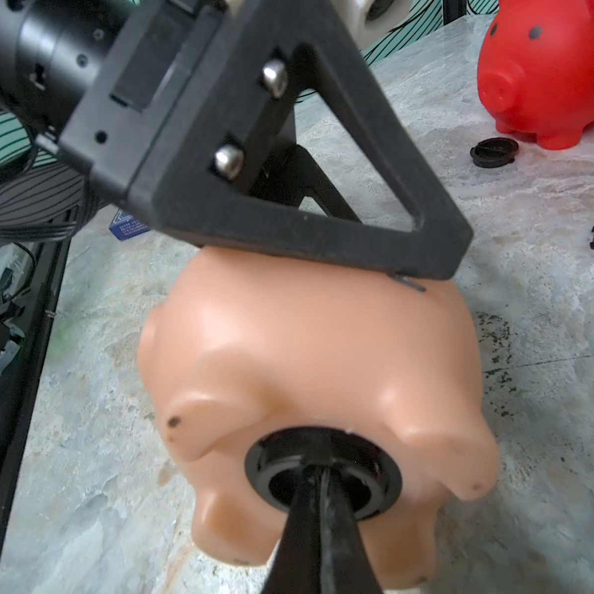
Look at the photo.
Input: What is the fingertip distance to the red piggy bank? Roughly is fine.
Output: About 27 cm.
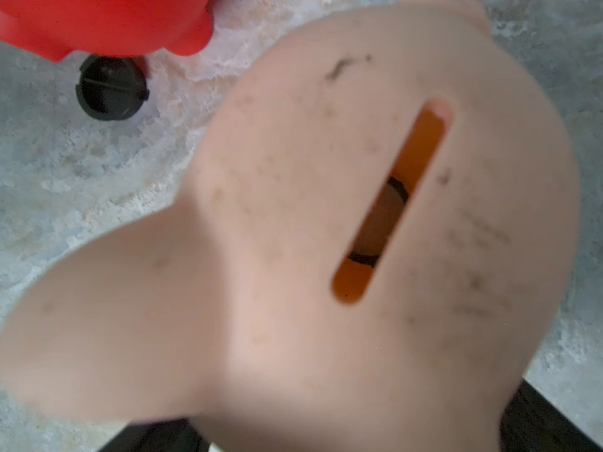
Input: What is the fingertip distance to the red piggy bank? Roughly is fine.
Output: About 14 cm.
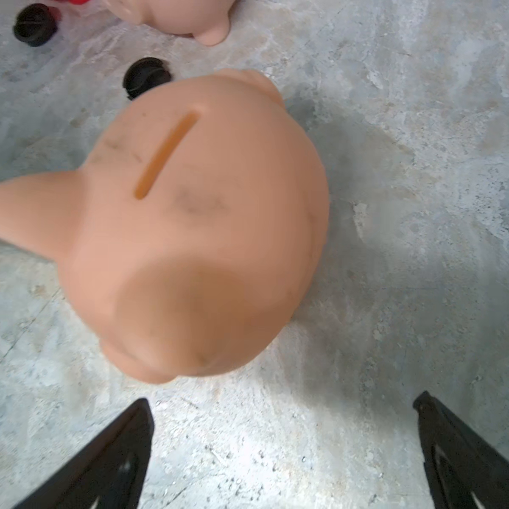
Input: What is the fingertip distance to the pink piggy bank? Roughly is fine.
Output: About 22 cm.
